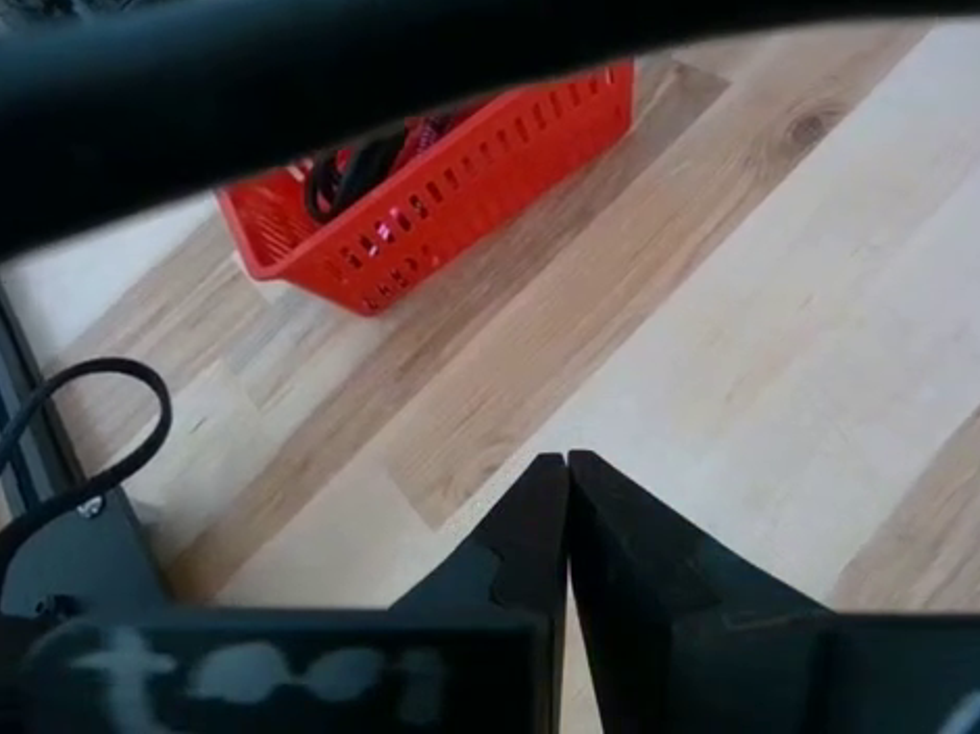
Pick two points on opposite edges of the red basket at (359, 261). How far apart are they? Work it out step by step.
Real size ≈ 14.0 cm
Opposite edges: (246, 268), (611, 145)
Size in pixels = √((611 - 246)² + (268 - 145)²) = 385 px
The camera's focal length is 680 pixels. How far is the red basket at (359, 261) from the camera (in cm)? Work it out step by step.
Distance from the camera = focal length × real size / size in pixels = 680 × 14.0 / 385 = 24.7 cm
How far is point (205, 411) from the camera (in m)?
0.273
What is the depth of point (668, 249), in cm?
23.1
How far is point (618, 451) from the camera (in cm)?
20.7
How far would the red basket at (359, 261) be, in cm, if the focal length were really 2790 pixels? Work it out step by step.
Distance from the camera = focal length × real size / size in pixels = 2790 × 14.0 / 385 = 101.5 cm
